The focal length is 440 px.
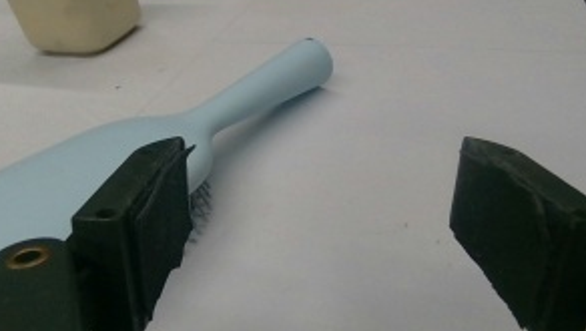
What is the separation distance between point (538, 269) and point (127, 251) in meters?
0.068

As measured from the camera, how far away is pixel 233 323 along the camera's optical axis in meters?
0.156

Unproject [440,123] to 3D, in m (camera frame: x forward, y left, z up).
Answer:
(0.235, -0.079, 0.023)

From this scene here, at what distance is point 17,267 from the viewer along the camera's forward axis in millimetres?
63

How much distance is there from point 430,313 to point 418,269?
1.8 cm

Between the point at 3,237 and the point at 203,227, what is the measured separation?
0.250ft

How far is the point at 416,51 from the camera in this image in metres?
0.300

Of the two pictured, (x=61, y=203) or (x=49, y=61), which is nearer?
(x=61, y=203)

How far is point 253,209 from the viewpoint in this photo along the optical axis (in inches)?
7.83

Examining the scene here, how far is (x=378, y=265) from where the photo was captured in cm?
17.0

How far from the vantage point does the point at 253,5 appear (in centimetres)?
40.9

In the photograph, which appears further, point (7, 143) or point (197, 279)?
point (7, 143)

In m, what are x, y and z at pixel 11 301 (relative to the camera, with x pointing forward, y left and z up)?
(0.057, 0.037, -0.018)

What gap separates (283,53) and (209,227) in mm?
115

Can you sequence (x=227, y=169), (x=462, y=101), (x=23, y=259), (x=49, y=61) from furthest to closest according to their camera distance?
(x=49, y=61), (x=462, y=101), (x=227, y=169), (x=23, y=259)

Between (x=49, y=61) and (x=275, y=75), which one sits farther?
(x=49, y=61)

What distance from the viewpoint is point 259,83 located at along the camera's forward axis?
232 mm

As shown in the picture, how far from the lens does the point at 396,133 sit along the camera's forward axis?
0.231m

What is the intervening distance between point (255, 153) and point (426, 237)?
0.318 ft

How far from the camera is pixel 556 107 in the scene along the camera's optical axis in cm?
23.5

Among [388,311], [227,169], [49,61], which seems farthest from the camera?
[49,61]

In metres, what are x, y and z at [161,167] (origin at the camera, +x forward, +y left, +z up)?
(0.087, 0.026, 0.000)

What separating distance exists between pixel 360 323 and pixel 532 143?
0.131m
